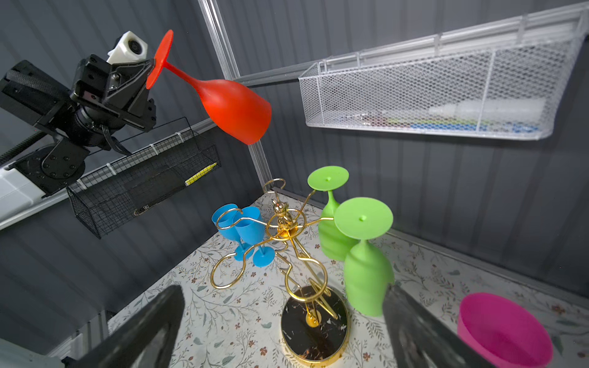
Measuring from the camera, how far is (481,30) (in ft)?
1.026

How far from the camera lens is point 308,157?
30.27 inches

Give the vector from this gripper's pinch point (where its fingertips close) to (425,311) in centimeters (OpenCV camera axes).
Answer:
(5.3, -0.5, -1.8)

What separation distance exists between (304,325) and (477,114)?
490 millimetres

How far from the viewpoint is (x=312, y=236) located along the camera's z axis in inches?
27.15

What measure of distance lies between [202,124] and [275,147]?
299 mm

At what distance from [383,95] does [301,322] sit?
481 mm

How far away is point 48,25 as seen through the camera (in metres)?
0.485

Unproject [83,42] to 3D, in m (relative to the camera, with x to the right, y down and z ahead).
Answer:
(-0.515, -0.330, 0.529)

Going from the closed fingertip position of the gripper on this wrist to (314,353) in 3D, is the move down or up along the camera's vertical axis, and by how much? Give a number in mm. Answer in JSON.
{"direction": "down", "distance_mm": 277}

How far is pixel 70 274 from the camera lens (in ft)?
1.975

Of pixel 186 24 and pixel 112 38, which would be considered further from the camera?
pixel 186 24

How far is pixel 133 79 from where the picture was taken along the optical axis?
0.287m

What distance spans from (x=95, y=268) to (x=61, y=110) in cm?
53.9

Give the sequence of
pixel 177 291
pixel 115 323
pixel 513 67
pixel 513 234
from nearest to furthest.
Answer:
1. pixel 177 291
2. pixel 513 67
3. pixel 513 234
4. pixel 115 323

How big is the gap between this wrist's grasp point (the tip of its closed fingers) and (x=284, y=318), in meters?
0.465

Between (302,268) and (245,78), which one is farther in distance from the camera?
(245,78)

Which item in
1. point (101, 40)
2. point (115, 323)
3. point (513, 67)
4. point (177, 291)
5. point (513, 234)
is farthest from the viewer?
point (115, 323)

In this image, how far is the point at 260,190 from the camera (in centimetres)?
104.6

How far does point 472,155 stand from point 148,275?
1008mm

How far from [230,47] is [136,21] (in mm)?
285

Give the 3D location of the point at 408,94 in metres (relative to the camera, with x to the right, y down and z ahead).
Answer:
(0.219, -0.139, 0.361)

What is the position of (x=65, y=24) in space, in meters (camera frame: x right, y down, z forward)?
(-0.533, -0.355, 0.503)

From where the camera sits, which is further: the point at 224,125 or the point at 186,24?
the point at 186,24

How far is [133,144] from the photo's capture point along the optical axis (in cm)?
64.2

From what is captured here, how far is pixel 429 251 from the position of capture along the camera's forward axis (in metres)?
0.543

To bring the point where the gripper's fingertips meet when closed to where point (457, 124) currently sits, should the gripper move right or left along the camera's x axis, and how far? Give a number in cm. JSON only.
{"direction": "right", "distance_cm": 26.8}
